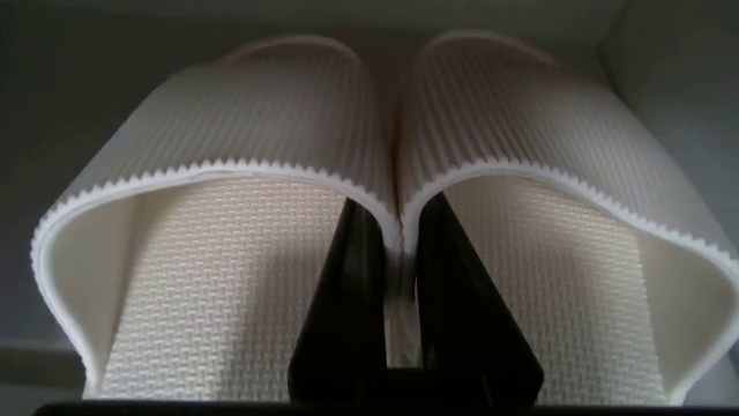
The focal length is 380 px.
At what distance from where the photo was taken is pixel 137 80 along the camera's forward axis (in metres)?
0.256

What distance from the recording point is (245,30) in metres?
0.244

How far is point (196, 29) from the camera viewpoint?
9.73 inches

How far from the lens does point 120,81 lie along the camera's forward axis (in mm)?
253

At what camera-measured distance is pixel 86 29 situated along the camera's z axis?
0.248m

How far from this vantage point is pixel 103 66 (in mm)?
252

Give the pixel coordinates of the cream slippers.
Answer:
[266, 117]

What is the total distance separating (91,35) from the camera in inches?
9.79
